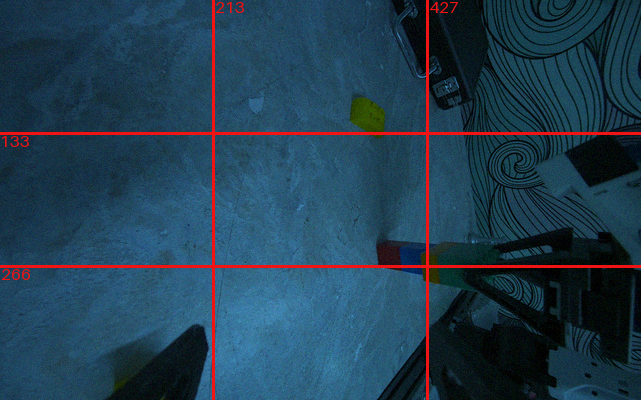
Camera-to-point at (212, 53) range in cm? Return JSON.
{"answer_cm": 21.0}

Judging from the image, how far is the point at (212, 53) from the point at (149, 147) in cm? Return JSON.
{"answer_cm": 10.2}

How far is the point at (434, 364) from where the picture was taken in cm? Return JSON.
{"answer_cm": 8.8}

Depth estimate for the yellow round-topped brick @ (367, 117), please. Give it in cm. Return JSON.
{"answer_cm": 31.5}

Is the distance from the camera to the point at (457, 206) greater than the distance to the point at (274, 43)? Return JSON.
{"answer": true}

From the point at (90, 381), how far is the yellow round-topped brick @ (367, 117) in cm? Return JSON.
{"answer_cm": 35.9}

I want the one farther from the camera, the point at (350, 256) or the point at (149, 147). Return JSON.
{"answer": "point at (350, 256)"}

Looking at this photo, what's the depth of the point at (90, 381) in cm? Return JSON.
{"answer_cm": 15.1}

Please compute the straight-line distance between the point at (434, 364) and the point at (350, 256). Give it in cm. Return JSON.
{"answer_cm": 22.1}

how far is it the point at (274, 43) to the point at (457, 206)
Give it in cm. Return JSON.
{"answer_cm": 51.0}

